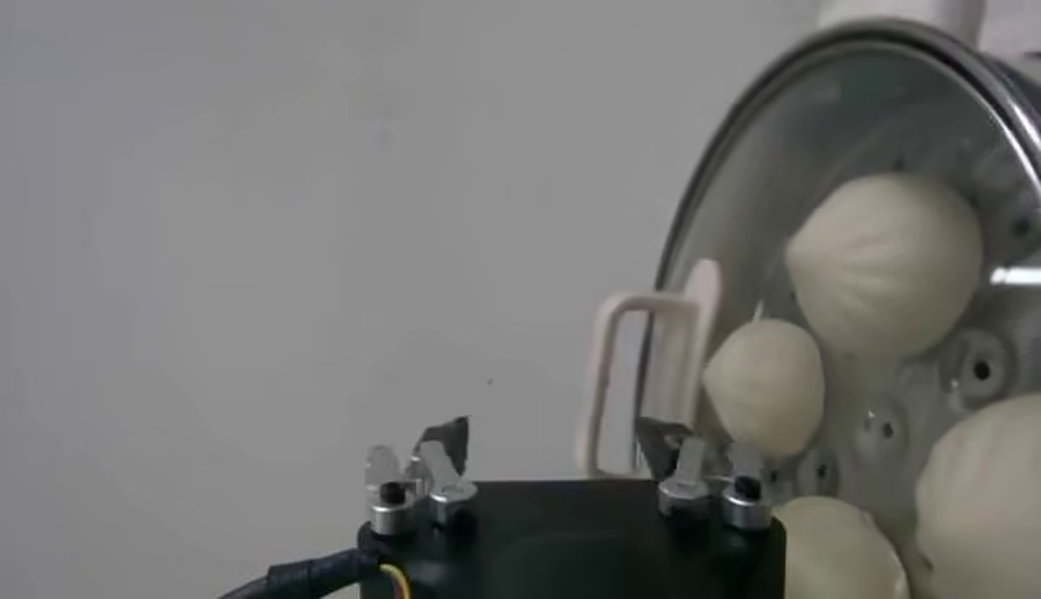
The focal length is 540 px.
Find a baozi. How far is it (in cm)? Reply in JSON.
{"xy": [884, 256], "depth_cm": 20.7}
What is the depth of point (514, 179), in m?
0.523
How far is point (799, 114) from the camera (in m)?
0.261
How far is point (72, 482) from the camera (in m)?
0.533
